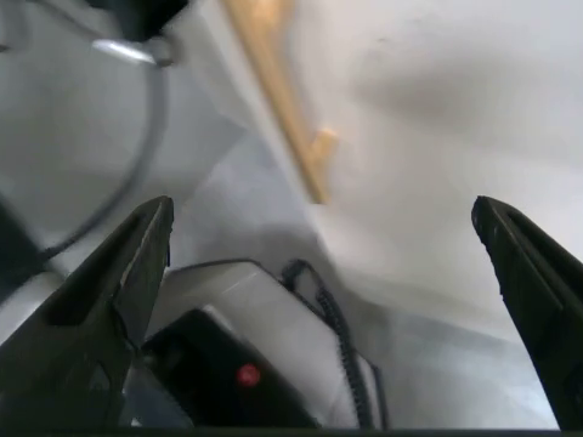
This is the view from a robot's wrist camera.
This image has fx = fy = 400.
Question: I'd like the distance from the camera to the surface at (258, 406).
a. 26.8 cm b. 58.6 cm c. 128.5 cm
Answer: b.

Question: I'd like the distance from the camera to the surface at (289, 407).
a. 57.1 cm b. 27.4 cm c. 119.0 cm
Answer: a.

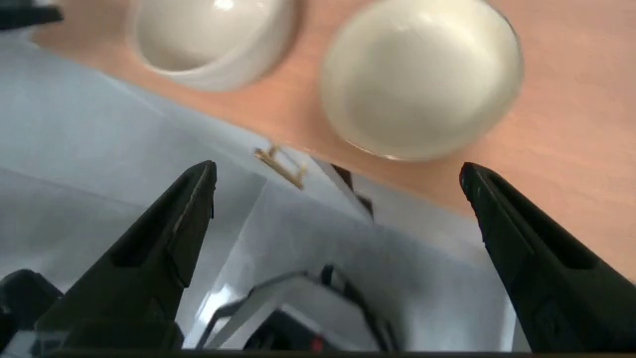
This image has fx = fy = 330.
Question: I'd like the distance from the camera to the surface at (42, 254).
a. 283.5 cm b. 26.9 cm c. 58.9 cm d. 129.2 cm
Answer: c.

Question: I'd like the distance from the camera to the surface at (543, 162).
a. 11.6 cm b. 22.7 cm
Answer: b.

